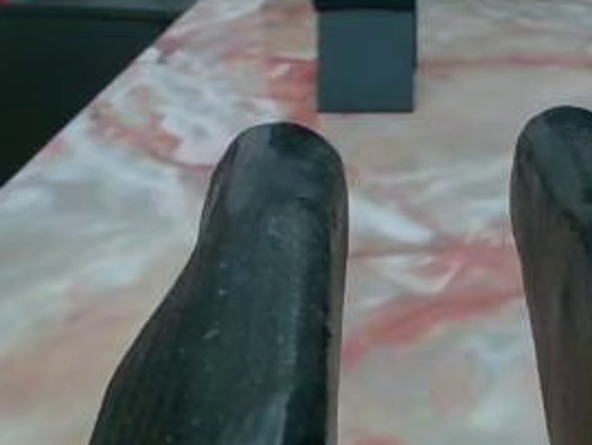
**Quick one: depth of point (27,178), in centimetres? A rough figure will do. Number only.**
55

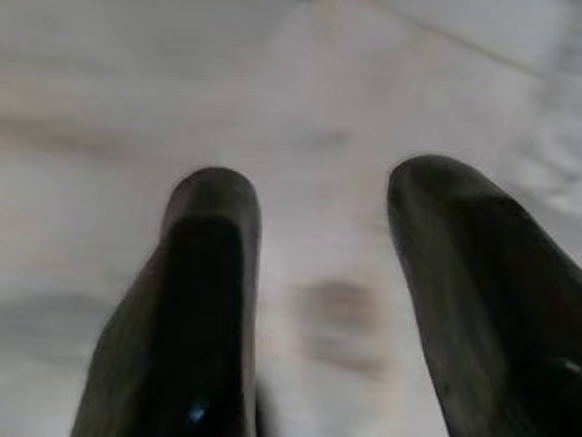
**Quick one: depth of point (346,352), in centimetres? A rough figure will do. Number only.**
62

